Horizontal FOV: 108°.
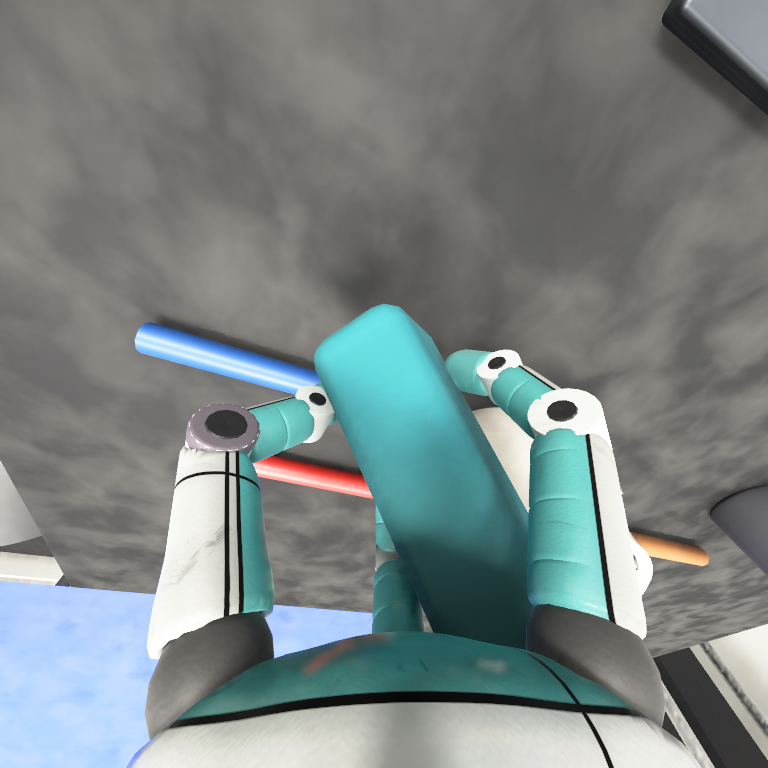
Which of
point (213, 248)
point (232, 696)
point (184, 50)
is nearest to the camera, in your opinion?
point (232, 696)

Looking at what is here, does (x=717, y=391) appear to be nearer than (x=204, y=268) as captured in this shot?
No

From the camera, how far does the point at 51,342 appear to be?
14.6cm

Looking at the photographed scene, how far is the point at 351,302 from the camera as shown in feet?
0.461

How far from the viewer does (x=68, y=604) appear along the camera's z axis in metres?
0.317

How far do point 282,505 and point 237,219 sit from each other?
213 millimetres

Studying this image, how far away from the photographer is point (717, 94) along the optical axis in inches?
4.01

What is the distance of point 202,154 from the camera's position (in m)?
0.106

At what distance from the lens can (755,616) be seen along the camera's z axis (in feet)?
1.592

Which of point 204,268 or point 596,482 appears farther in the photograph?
point 204,268

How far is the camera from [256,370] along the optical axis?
0.144 m

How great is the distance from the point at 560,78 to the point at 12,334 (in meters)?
0.269

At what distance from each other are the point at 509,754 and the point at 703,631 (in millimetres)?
897

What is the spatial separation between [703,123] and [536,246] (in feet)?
0.218

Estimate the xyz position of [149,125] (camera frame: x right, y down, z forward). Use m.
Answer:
(-0.085, -0.093, 0.101)

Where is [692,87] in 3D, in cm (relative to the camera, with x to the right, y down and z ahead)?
(11.1, -10.7, 10.1)

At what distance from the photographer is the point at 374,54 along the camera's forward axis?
9.3cm

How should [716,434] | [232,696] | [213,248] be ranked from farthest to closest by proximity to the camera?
[716,434]
[213,248]
[232,696]

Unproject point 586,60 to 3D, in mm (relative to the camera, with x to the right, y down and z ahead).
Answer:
(69, -111, 96)

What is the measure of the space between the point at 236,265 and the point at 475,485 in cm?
13.5

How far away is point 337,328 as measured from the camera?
14.8 cm

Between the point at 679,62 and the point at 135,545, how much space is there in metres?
0.465

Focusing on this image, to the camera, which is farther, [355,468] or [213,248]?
[355,468]
